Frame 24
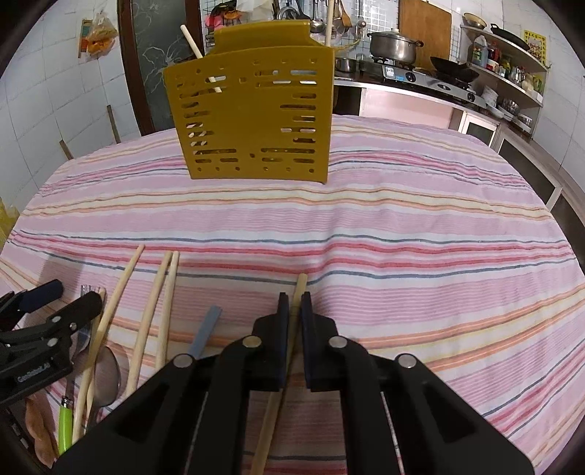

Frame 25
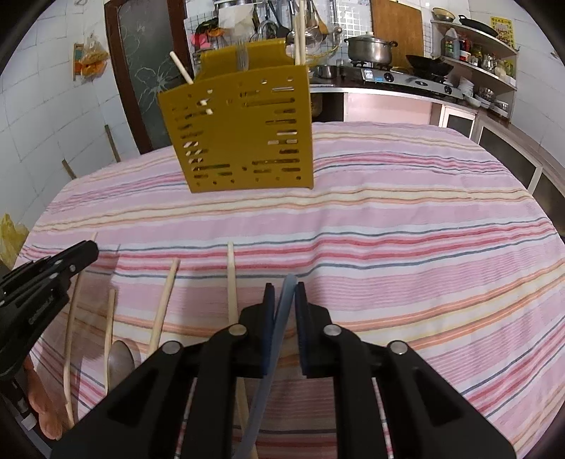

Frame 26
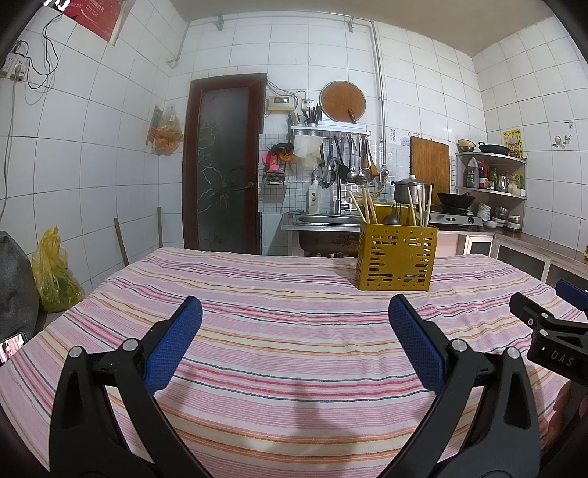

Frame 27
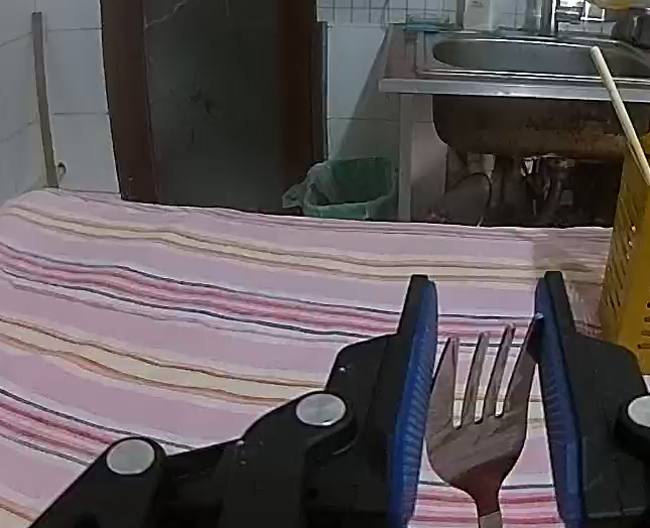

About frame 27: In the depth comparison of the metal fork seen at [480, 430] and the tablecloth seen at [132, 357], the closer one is the metal fork.
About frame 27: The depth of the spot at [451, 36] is 1303 mm.
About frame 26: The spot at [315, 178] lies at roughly 1591 mm from the camera.
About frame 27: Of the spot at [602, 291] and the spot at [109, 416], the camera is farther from the spot at [602, 291].
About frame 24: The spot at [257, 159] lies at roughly 203 mm from the camera.
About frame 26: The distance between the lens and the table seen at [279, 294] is 378 mm.
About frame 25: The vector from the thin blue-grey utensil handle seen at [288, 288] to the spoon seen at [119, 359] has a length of 140 mm.
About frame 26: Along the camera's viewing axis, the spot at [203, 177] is 1645 mm out.
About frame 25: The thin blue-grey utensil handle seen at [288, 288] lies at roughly 127 mm from the camera.
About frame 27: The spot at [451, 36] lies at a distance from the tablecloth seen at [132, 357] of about 1155 mm.
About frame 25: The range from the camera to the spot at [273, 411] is 88 mm.
